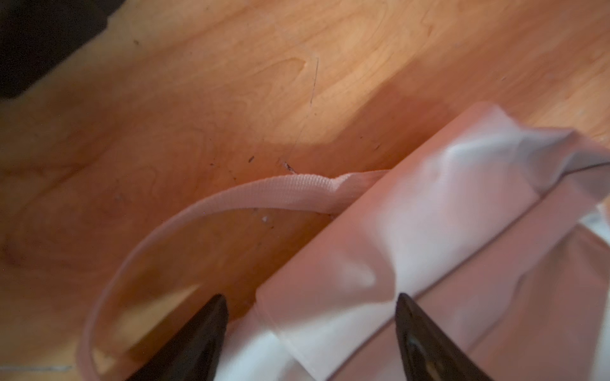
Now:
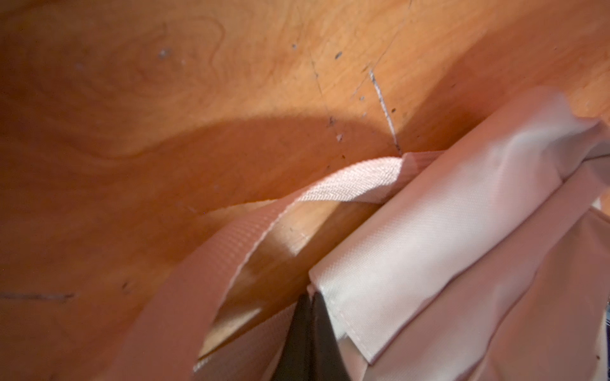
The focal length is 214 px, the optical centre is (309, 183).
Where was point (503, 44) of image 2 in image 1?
[430, 96]
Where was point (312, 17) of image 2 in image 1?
[223, 141]
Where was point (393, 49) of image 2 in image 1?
[302, 139]
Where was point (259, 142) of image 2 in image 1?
[194, 237]
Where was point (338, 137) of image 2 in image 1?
[264, 219]
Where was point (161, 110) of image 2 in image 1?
[120, 232]
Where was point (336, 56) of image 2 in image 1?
[249, 161]
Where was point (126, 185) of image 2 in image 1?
[101, 285]
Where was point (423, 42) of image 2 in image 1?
[332, 125]
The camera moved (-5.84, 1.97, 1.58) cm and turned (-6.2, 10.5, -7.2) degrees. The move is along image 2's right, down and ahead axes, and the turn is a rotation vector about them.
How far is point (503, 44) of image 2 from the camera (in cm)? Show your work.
In image 1: (430, 96)
Lens distortion: small, but non-square pixels can throw off triangulation
Estimated depth ≈ 12.9 cm
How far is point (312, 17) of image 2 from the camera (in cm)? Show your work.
In image 1: (223, 141)
Lens distortion: small, but non-square pixels can throw off triangulation
Estimated depth ≈ 7.8 cm
